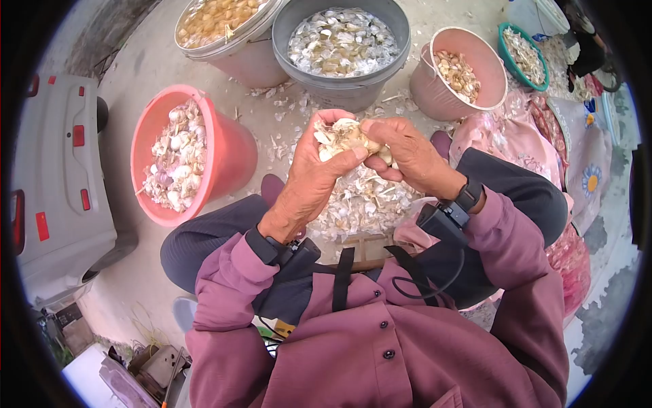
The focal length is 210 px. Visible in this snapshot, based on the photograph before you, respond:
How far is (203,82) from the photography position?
65.6cm

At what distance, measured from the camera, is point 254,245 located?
0.768ft

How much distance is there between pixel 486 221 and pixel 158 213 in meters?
0.67

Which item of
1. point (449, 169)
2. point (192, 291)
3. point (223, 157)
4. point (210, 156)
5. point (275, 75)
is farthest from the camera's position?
point (275, 75)

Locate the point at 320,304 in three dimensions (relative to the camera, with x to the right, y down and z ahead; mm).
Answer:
(-15, 205, 361)

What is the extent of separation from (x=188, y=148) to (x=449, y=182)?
0.54 m

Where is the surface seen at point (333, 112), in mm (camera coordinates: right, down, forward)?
(6, -96, 229)

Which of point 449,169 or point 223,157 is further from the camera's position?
point 223,157

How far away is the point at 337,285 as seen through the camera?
370mm

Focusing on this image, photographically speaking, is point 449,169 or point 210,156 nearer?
point 449,169

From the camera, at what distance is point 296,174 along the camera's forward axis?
221 millimetres

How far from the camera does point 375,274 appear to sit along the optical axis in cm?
34.9

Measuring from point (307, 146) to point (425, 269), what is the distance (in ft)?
1.13

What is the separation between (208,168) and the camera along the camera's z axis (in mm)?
383

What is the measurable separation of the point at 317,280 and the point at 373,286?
107 mm

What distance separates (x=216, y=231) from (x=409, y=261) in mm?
386

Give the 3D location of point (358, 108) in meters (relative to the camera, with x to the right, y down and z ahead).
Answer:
(0.094, -0.276, 0.618)

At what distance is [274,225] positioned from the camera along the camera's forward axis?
236mm

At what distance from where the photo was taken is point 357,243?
0.67 metres

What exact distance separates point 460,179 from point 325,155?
154 mm

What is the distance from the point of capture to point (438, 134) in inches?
23.90

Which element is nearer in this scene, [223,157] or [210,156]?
[210,156]

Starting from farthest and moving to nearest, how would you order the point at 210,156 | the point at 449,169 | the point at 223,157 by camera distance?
the point at 223,157 → the point at 210,156 → the point at 449,169
